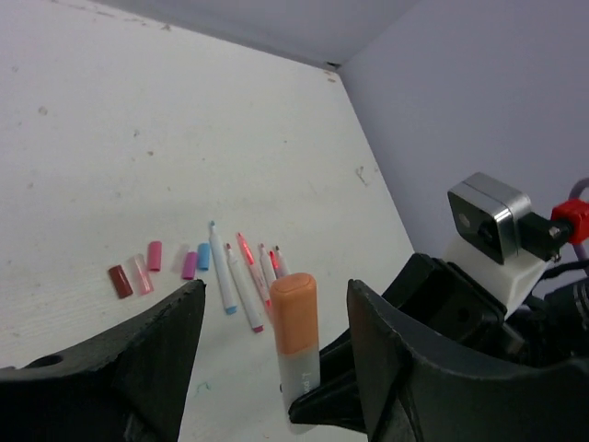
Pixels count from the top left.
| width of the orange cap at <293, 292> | 2 cm |
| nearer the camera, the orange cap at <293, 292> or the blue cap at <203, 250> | the orange cap |
